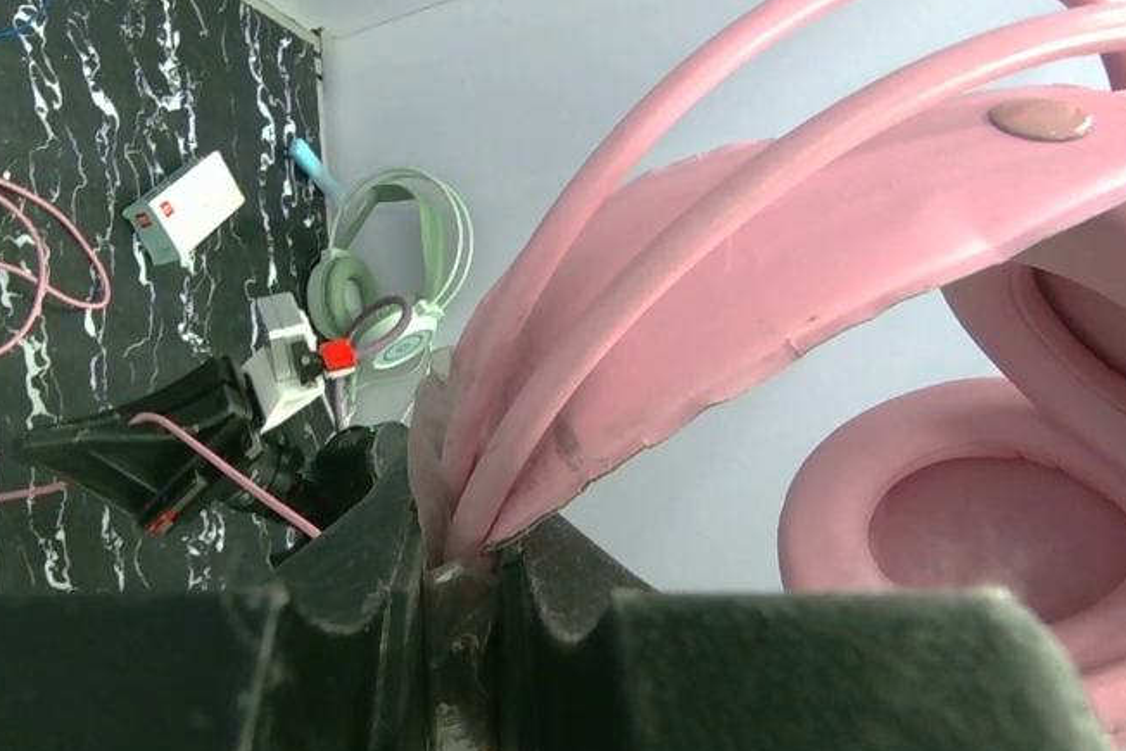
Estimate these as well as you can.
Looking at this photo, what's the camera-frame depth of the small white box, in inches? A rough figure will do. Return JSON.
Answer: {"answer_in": 26}
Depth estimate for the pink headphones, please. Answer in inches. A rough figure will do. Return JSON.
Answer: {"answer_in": 3}
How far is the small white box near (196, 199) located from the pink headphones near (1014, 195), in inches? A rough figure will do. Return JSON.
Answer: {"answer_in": 27}
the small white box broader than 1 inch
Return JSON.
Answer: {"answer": true}
